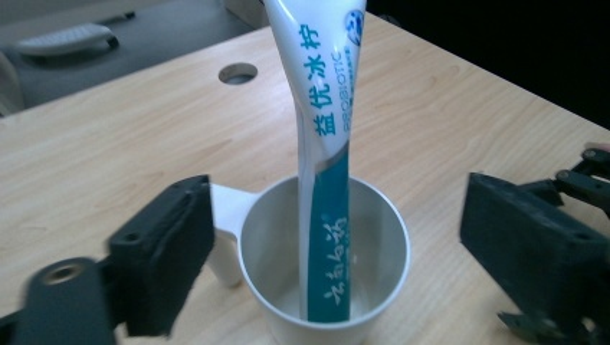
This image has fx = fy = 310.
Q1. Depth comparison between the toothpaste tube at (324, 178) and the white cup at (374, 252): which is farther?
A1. white cup

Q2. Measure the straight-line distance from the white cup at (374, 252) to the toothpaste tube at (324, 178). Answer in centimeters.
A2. 7.0

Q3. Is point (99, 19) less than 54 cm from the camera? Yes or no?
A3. no

